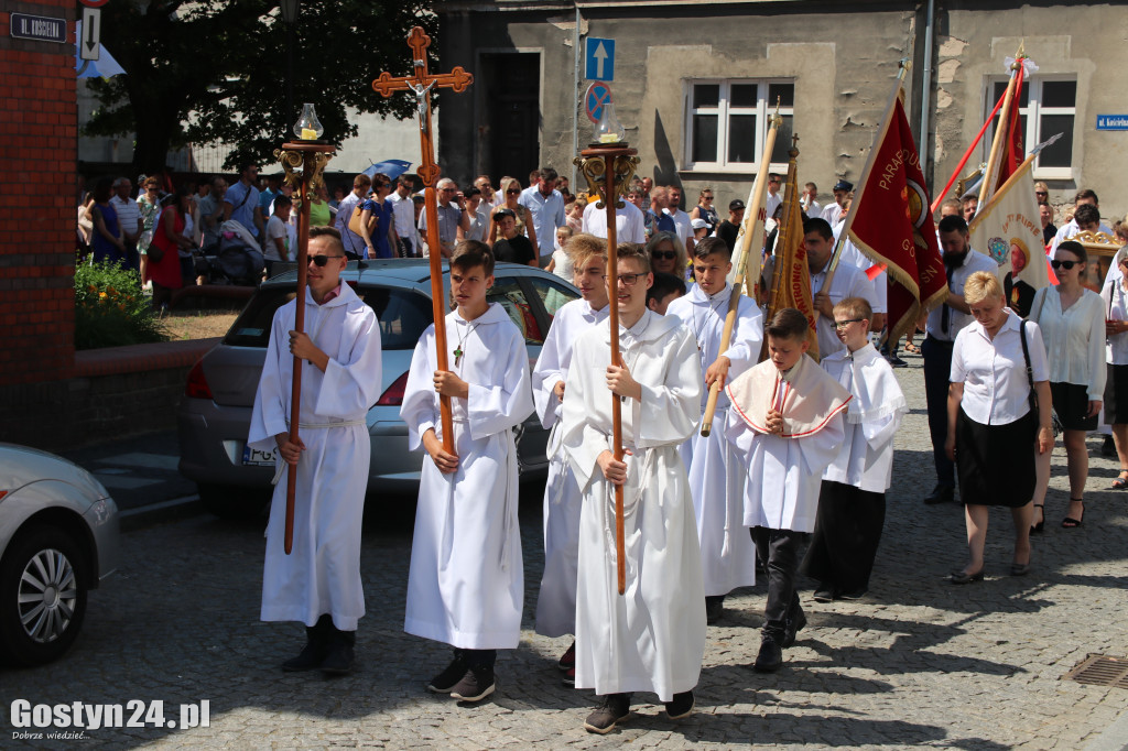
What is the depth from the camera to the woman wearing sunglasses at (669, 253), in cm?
775.4
